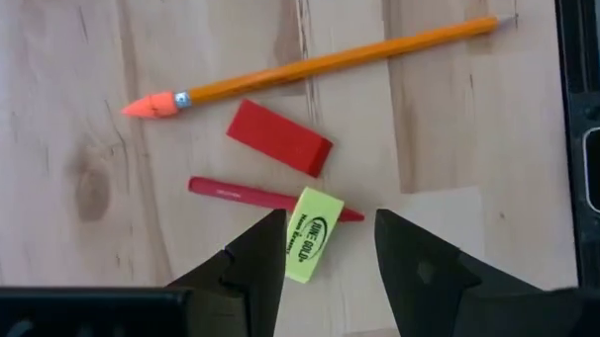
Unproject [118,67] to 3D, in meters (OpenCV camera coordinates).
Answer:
(-0.091, -0.051, 0.162)

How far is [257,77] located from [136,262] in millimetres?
112

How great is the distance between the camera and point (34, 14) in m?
0.160

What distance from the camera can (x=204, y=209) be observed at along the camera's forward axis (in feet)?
0.538

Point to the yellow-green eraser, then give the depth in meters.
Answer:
(312, 248), 0.153 meters

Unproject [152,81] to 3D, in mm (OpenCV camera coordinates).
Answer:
(-74, -44, 162)

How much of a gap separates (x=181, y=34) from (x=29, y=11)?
0.074 meters

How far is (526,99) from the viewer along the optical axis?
0.169 metres

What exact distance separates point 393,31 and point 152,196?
0.150m

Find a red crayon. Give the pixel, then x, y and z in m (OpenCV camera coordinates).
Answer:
(236, 194), at (-0.032, 0.013, 0.160)

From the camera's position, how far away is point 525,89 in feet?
0.553

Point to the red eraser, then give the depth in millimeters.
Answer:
(278, 137), 159 millimeters

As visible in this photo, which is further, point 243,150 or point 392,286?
point 243,150

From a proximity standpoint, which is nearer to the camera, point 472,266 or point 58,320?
point 58,320

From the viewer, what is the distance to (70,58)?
0.527ft

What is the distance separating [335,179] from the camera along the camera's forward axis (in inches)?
6.53

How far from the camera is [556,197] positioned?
170 mm

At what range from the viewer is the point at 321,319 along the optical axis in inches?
6.57

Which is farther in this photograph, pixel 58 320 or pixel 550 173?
pixel 550 173

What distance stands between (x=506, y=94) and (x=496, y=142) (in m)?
0.027
